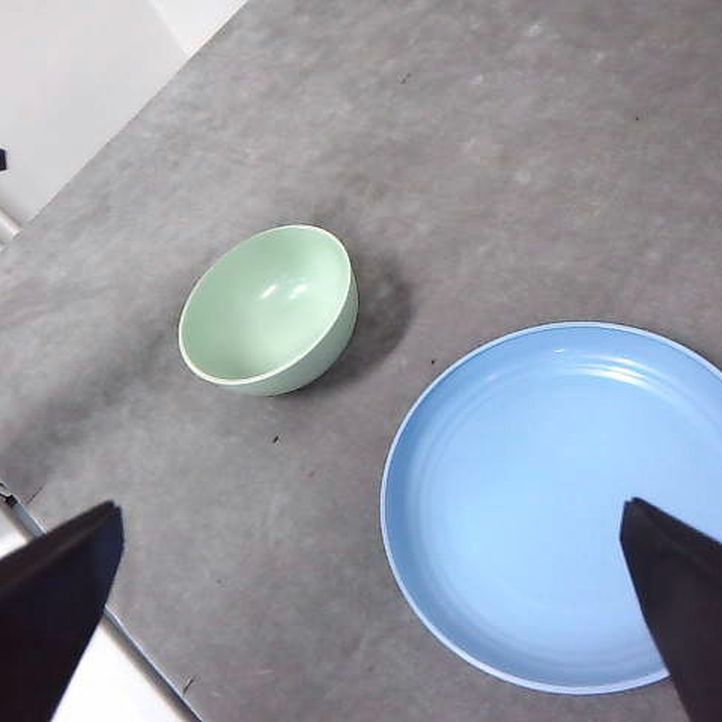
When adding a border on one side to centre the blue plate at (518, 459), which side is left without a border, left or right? Left
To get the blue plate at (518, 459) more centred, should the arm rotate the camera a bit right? Yes
